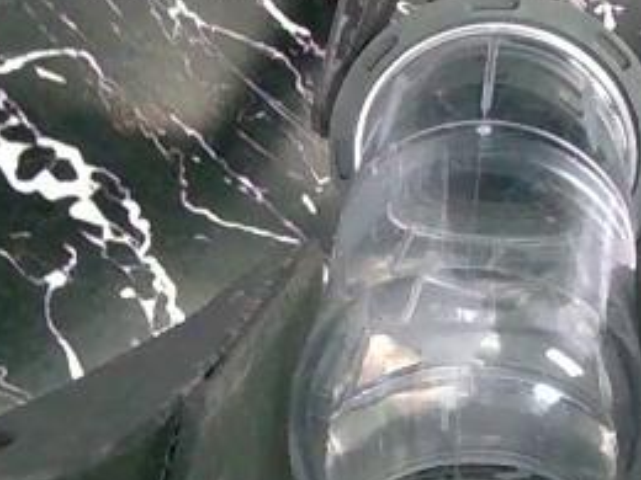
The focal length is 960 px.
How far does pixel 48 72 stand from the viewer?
0.376 metres

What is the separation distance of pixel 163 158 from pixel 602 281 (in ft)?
0.931

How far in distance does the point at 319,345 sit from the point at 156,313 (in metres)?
0.253

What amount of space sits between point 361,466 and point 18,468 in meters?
0.045

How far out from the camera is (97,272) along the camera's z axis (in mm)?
366

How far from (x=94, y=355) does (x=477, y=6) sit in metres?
0.225

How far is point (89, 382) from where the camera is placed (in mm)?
100

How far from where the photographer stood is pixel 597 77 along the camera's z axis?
0.573 feet

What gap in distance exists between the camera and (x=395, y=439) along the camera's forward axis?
0.108m

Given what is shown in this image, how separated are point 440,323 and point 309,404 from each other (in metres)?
0.019

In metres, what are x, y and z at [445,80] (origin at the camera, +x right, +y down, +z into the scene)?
(0.022, -0.028, 0.167)

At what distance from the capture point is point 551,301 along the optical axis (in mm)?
119

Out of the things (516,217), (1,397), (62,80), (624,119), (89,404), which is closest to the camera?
(89,404)

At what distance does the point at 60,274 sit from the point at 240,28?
13.4 cm

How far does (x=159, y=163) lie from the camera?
389 millimetres

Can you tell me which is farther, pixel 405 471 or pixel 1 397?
pixel 1 397

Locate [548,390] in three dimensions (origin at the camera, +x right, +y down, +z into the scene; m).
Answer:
(0.026, 0.017, 0.109)

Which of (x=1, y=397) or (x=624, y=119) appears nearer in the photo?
(x=624, y=119)

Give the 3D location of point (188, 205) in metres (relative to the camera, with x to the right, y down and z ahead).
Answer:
(-0.050, -0.014, 0.390)

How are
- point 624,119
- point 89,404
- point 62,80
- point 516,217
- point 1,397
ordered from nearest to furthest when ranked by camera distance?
point 89,404 → point 516,217 → point 624,119 → point 1,397 → point 62,80

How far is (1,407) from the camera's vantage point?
1.111 feet

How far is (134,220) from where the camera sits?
14.89 inches

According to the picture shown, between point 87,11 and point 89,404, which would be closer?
point 89,404
